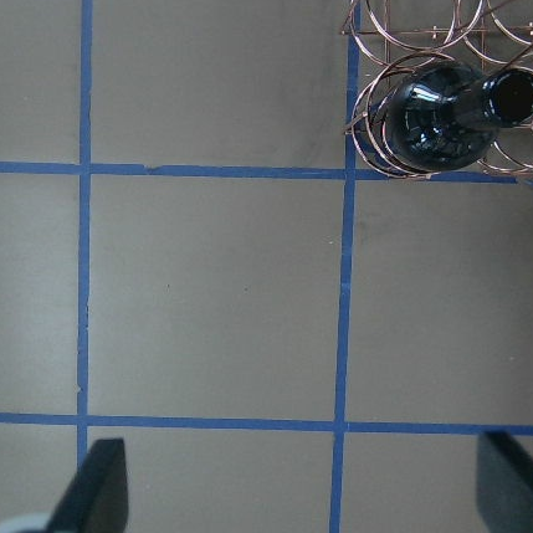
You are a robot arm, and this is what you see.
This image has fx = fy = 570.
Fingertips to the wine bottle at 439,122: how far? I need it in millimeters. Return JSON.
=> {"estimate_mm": 244}
